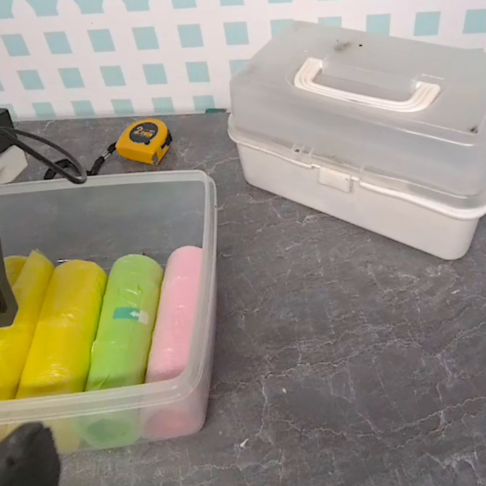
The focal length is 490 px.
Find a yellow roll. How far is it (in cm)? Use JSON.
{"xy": [60, 355], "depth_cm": 37.4}
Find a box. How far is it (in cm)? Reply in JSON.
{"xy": [98, 422], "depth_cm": 33.5}
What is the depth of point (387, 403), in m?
0.383
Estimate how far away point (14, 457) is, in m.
0.086
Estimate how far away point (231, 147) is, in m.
0.623
